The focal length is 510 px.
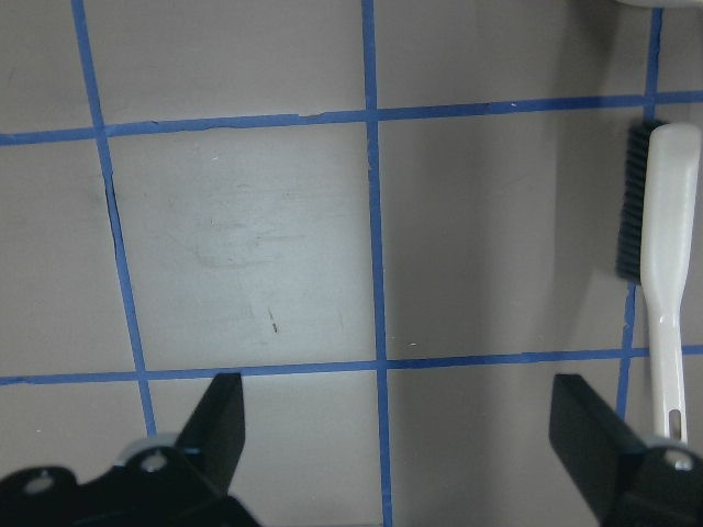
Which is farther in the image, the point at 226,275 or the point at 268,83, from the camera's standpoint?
the point at 226,275

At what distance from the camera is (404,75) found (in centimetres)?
43.3

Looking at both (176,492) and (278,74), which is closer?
(176,492)

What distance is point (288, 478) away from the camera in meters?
0.54

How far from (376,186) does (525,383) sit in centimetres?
24.5

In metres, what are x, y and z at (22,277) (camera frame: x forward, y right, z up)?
(0.480, -0.317, -0.014)

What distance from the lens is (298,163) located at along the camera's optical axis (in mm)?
452

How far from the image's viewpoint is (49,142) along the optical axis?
44.8 centimetres

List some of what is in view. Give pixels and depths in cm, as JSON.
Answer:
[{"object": "brush", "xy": [659, 275], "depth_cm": 42.0}]

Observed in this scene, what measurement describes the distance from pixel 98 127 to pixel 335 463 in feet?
1.29

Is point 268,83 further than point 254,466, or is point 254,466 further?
point 254,466

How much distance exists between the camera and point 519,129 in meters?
0.44

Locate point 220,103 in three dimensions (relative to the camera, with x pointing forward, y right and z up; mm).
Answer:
(440, -120, 135)

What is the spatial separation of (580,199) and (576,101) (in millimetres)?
85

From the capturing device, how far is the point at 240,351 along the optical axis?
0.50m

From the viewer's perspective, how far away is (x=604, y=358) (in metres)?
0.50

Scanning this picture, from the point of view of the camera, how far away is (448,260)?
475 millimetres

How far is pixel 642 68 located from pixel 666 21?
0.04 meters
